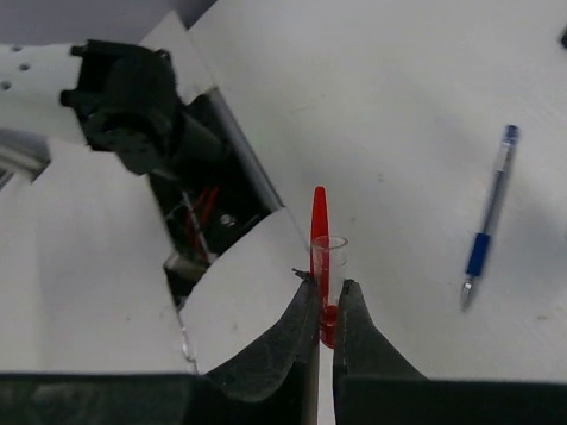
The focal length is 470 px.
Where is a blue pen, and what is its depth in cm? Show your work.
Pixel: (480, 245)
Endpoints: (463, 310), (515, 127)
Size in pixels = √((515 − 463)² + (310 − 127)²) = 190 px
True size ≈ 13.6 cm
Depth = focal length × true size ÷ size in pixels = 470 × 13.6 ÷ 190 = 33.6 cm
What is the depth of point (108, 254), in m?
0.52
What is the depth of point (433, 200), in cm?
34.8
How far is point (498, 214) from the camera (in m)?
0.32
